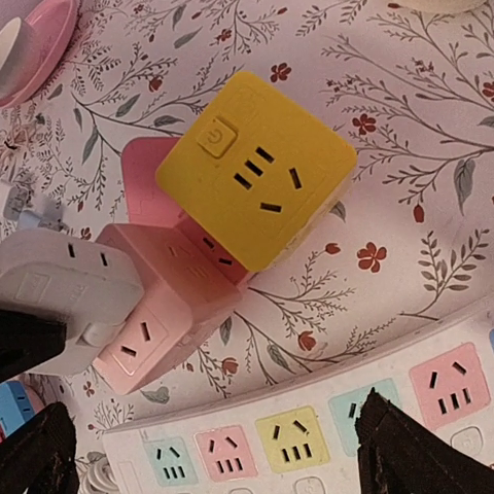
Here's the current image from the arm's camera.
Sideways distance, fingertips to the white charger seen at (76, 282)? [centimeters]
4.5cm left
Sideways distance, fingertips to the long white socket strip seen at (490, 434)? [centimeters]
12.8cm right
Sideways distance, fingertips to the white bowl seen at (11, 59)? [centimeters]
24.4cm left
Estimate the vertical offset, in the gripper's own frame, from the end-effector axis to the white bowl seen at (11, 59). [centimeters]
14.8cm up
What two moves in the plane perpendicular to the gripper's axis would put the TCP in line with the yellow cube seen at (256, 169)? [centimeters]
1.5cm right, 5.9cm up
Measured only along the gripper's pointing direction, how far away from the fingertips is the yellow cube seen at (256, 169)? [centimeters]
~6.1cm
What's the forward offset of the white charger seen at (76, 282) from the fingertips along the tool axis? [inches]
~1.2in
